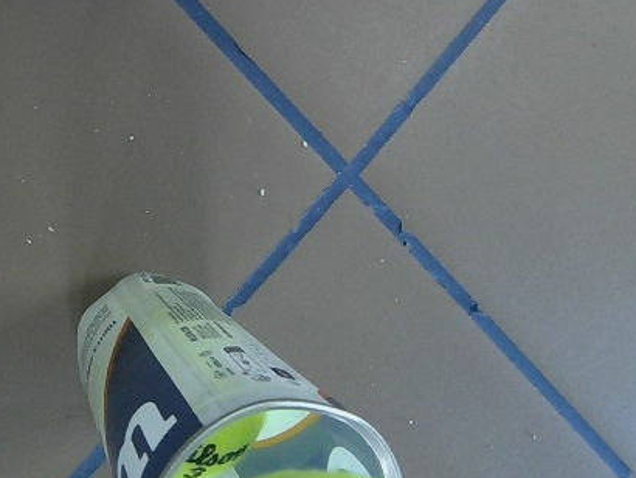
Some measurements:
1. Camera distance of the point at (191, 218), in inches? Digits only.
15.2
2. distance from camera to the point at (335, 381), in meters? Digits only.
0.436
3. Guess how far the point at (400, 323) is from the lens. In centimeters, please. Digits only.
44.9
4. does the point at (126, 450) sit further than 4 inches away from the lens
Yes.
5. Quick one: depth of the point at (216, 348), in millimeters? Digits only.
250
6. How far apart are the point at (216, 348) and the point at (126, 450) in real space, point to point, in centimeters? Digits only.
4.4
